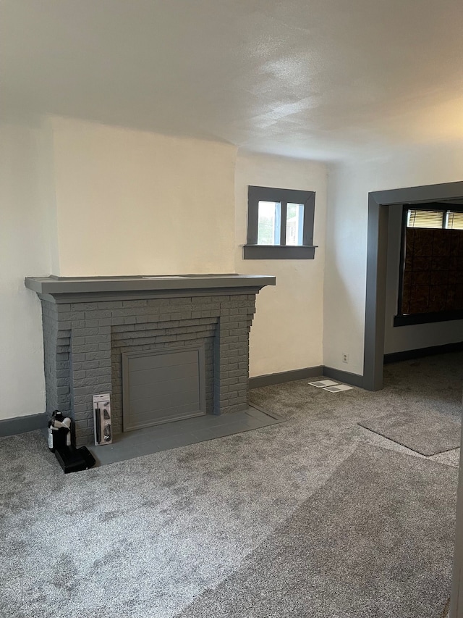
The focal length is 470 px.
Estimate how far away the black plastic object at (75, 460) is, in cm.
317.0
